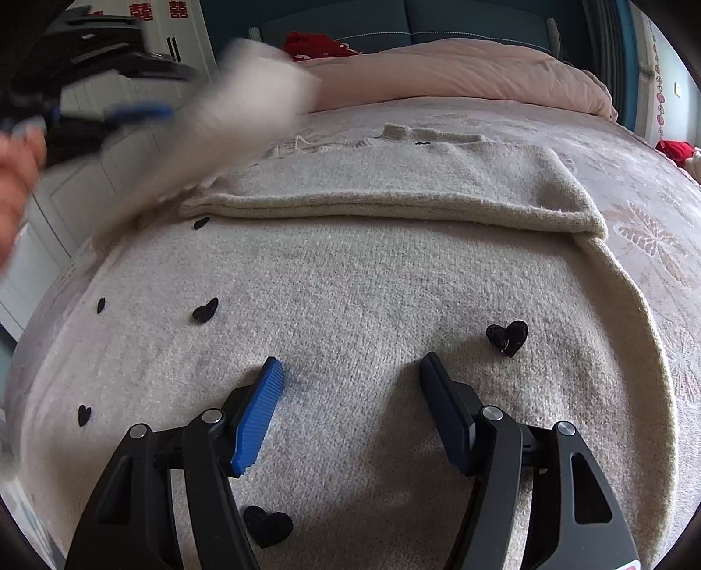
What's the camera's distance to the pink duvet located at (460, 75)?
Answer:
593 mm.
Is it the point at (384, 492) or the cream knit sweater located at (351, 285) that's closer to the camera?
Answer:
The point at (384, 492).
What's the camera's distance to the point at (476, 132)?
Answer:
274 mm.
